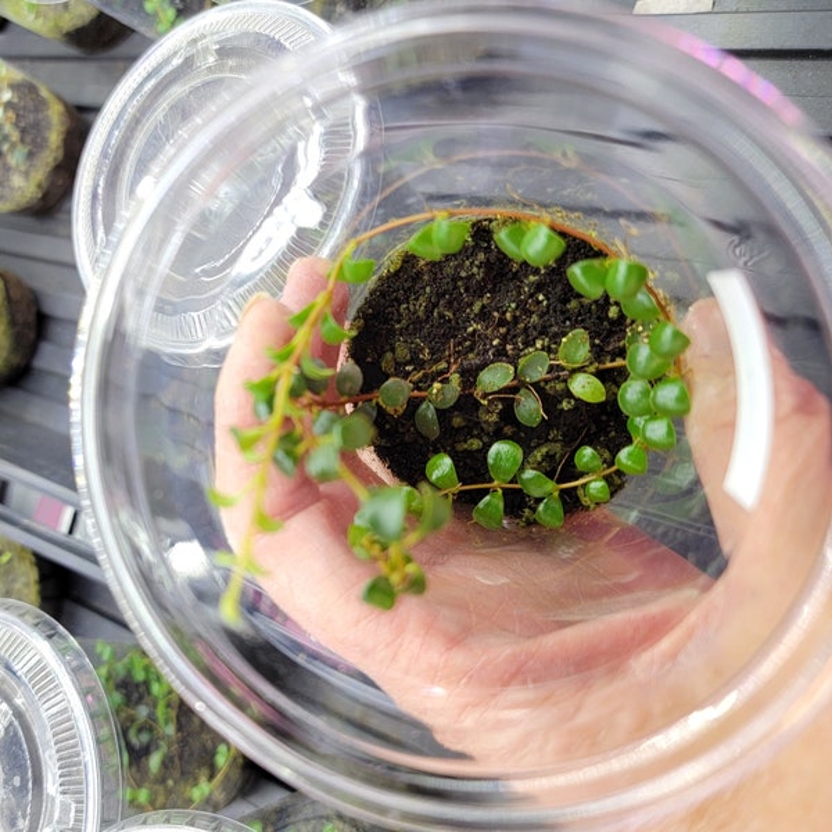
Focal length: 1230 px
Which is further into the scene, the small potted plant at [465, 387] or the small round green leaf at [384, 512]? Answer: the small potted plant
